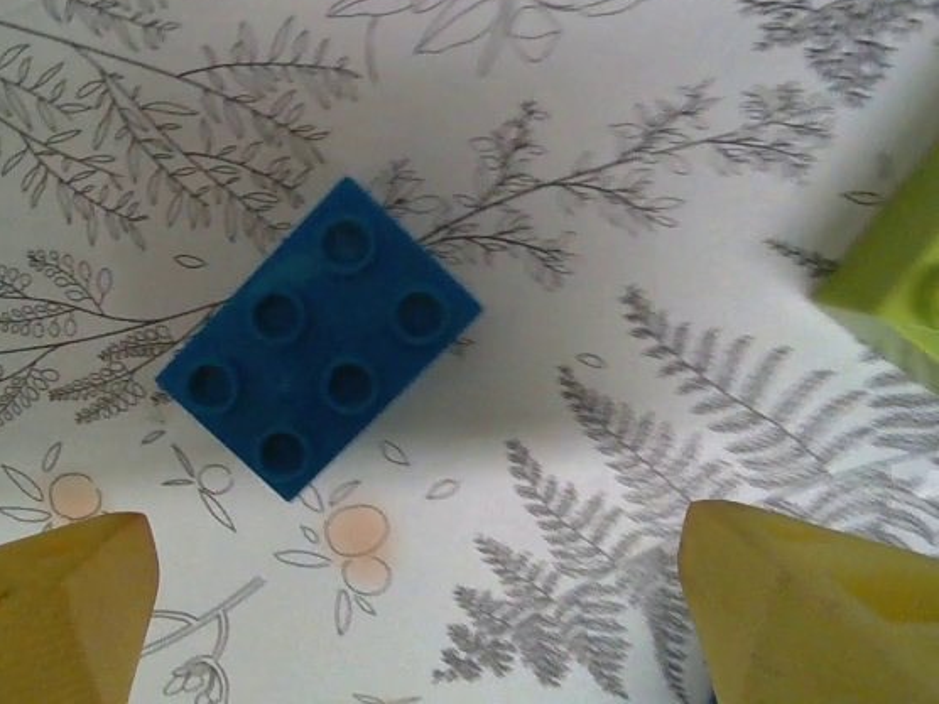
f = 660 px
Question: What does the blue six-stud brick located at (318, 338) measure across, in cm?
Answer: About 3.0 cm, judging by the image.

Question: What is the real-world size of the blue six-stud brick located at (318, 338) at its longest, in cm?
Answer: I make the blue six-stud brick located at (318, 338) about 4.6 cm.

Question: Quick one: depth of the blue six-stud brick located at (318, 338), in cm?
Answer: Maybe 10.5 cm.

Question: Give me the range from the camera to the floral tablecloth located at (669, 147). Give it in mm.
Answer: Roughly 123 mm.

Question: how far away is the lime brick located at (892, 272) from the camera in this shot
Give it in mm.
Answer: About 111 mm from the camera.

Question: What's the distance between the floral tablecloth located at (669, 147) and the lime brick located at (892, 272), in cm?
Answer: My estimate is 4.3 cm.

